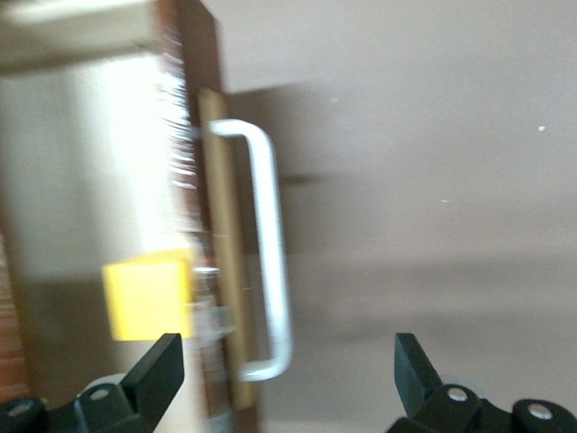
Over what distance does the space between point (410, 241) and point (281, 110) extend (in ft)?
0.59

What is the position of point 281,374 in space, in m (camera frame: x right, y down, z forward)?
(-0.007, 0.173, 0.394)

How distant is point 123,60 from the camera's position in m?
0.27

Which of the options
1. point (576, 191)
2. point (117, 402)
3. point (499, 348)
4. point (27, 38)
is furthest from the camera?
point (499, 348)

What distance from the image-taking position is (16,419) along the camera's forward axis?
96mm

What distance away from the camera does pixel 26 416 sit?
0.10 meters

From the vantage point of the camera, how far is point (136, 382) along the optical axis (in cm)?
11.9

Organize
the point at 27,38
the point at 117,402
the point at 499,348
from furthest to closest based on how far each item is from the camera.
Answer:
the point at 499,348
the point at 27,38
the point at 117,402

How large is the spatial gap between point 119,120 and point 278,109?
0.498 ft

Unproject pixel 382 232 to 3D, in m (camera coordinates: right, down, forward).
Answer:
(0.092, 0.016, 0.353)

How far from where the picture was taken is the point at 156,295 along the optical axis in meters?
0.22

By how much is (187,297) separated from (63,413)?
113mm

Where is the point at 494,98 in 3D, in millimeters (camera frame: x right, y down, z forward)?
(184, -105, 318)

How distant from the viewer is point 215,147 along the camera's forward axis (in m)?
0.23

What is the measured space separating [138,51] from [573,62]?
0.35m

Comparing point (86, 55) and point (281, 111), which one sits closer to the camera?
point (86, 55)

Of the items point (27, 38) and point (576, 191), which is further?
point (576, 191)

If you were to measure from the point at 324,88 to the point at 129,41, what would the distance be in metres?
0.18

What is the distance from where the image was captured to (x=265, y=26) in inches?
14.06

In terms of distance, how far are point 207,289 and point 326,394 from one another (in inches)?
9.57

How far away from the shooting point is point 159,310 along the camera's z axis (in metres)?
0.22

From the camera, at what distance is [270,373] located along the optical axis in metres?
0.24

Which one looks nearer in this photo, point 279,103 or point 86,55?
point 86,55
